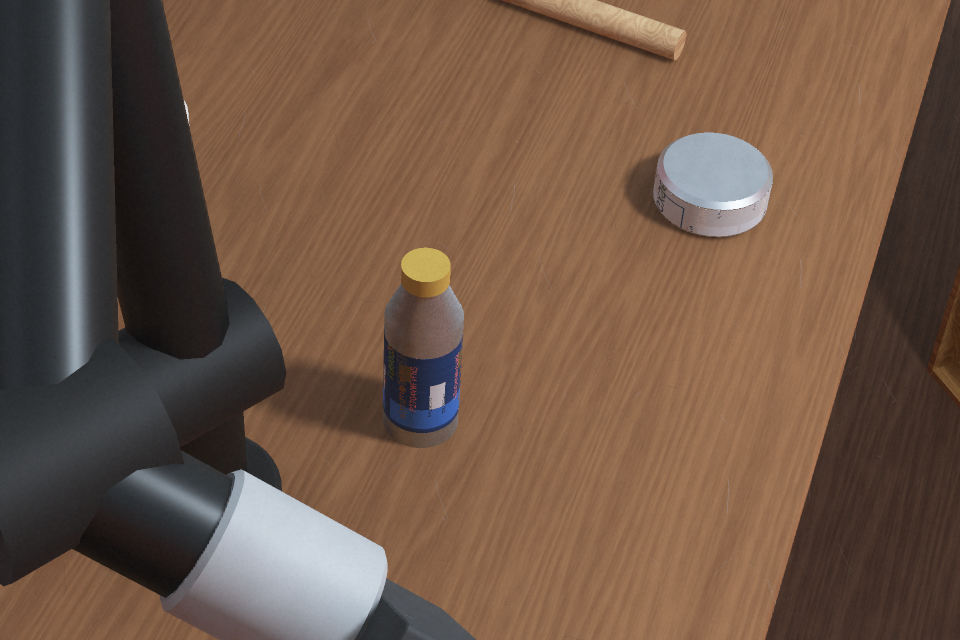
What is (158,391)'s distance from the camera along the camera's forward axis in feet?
3.393

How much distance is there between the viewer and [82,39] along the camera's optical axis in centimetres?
80.8

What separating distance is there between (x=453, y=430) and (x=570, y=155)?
11.64 inches

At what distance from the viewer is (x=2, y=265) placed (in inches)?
30.65

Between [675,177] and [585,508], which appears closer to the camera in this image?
[585,508]

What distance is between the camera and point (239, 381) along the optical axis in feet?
3.486

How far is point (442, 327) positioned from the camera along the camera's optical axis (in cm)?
116.3

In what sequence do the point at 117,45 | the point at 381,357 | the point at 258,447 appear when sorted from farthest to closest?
the point at 381,357
the point at 258,447
the point at 117,45

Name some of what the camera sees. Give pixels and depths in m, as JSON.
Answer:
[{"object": "can", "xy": [712, 184], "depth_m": 1.375}]

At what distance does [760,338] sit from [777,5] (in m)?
0.392

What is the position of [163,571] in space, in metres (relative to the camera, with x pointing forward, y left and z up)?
(0.778, 0.130, -0.103)

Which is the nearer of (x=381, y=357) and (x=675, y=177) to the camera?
(x=381, y=357)

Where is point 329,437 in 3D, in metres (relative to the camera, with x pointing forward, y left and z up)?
(1.237, 0.098, -0.077)

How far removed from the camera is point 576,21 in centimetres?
154.3

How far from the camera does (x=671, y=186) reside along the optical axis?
4.508 feet

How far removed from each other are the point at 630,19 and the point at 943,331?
116.6 cm

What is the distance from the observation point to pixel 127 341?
41.15 inches

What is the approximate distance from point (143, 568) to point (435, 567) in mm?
408
